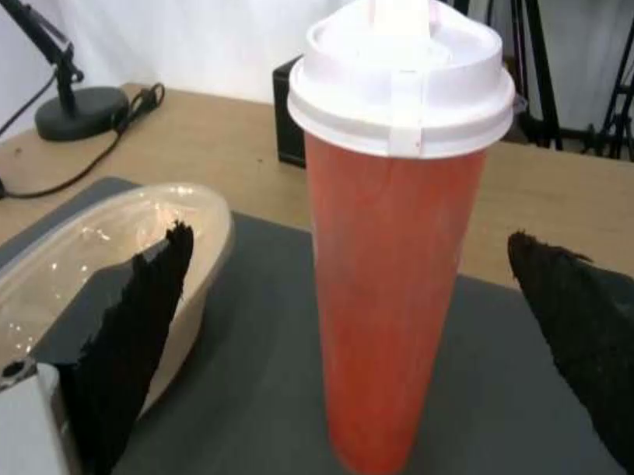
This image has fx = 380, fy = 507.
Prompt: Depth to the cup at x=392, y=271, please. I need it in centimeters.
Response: Close to 14.1 centimeters.

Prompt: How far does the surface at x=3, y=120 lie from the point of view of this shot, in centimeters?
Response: Close to 86.6 centimeters.

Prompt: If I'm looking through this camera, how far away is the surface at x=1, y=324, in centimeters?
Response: About 24.5 centimeters from the camera.

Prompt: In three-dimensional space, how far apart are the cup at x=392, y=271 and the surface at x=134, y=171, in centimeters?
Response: They're about 48.5 centimeters apart.

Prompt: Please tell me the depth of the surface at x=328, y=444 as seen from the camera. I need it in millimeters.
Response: About 244 millimeters.

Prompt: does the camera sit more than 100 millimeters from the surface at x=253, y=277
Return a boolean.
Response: True

